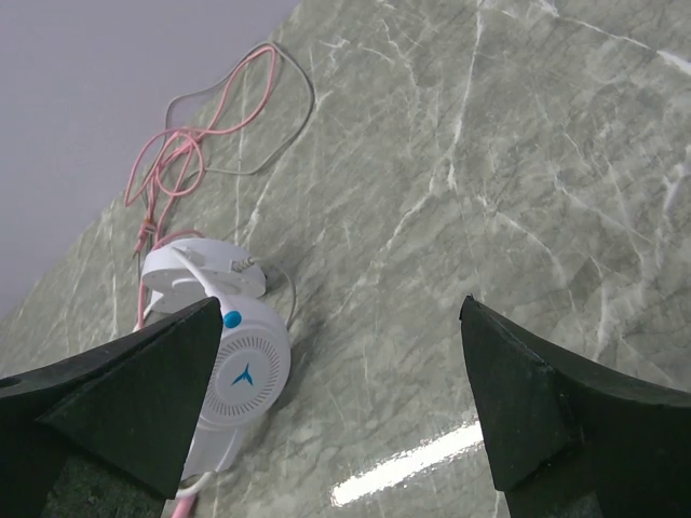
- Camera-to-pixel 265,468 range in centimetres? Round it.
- 32 cm
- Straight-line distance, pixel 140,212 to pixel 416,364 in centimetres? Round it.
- 51 cm
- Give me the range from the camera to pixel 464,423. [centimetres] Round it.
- 24 cm
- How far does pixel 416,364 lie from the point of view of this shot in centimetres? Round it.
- 28 cm
